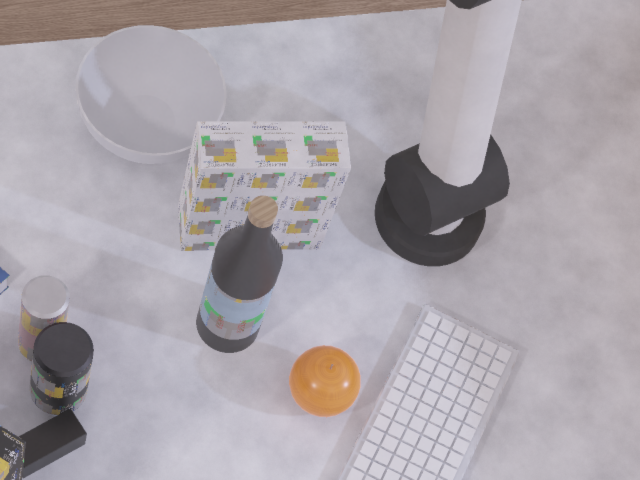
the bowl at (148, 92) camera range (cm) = 245
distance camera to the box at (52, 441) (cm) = 219
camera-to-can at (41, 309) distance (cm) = 215
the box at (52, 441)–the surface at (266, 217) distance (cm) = 37
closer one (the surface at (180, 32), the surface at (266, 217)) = surface at (266, 217)
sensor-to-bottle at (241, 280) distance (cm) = 215
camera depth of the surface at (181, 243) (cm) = 236
